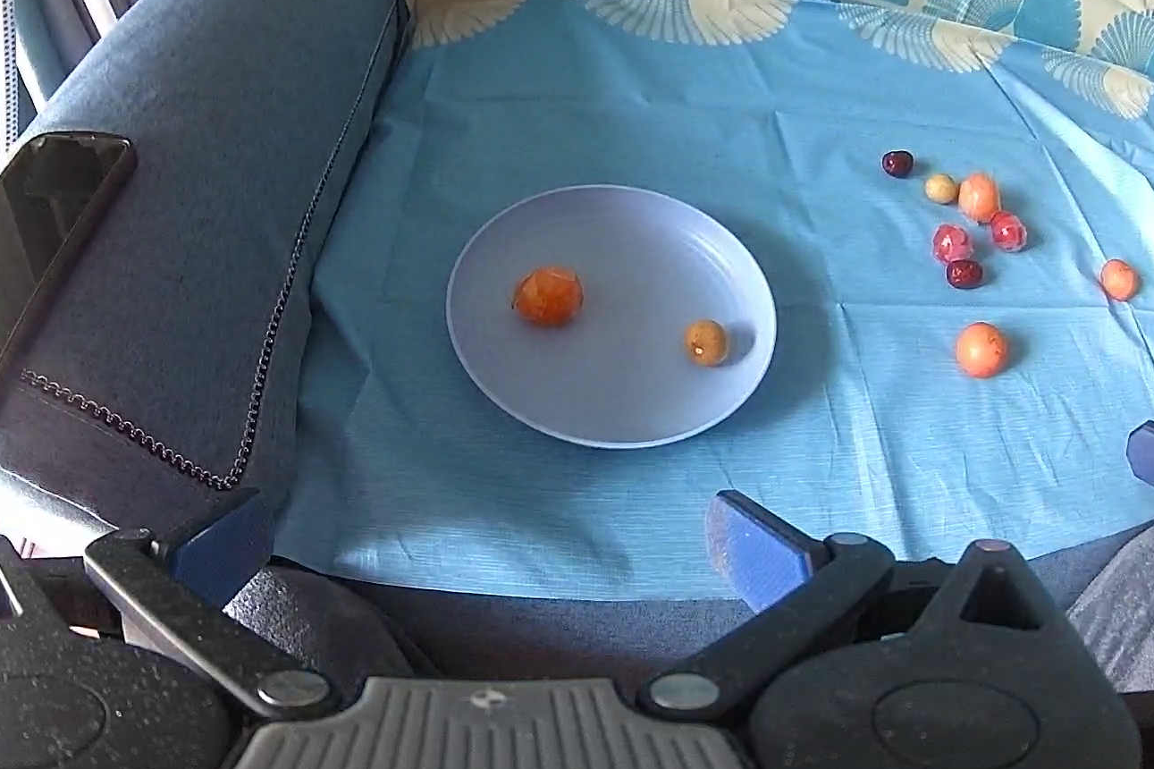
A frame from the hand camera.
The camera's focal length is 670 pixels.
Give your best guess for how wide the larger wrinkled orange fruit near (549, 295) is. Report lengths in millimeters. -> 40mm
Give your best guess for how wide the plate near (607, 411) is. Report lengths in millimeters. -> 198mm
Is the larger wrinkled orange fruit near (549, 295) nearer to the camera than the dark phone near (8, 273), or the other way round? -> The dark phone
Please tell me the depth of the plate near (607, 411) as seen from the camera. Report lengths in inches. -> 14.3in
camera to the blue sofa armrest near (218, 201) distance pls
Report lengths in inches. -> 13.0in
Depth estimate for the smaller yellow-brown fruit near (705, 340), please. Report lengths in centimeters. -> 37.0cm
